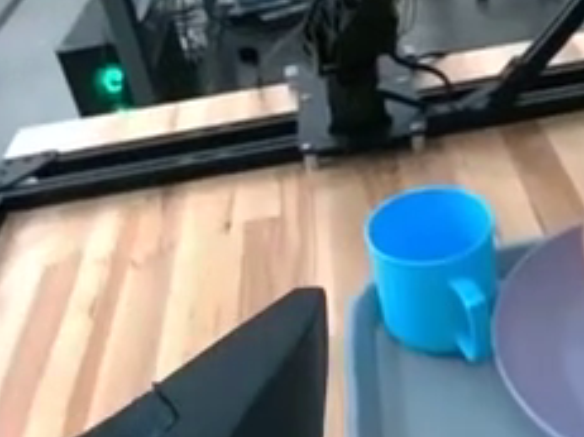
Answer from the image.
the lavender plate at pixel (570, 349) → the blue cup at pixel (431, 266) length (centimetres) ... 12
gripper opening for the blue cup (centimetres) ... 8
